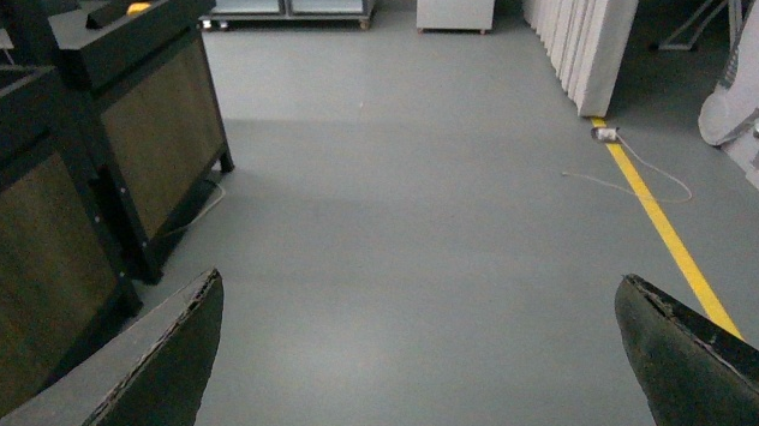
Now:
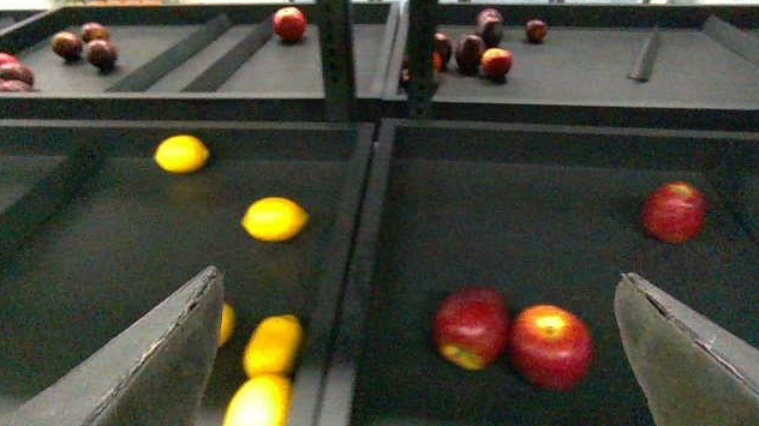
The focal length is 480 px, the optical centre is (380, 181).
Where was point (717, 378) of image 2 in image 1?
on the gripper
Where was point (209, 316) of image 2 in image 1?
on the gripper
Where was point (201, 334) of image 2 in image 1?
on the gripper
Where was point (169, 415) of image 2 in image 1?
on the gripper
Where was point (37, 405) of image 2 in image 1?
on the gripper
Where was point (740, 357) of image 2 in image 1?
on the gripper
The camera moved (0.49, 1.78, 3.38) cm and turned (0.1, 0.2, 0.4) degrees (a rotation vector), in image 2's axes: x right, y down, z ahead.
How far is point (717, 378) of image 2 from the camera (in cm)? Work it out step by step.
In image 1: it moves with the camera, so can't triangulate
Depth by eye ≈ 7.3 cm
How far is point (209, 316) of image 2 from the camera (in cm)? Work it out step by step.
In image 1: it moves with the camera, so can't triangulate
Depth by eye ≈ 9.1 cm
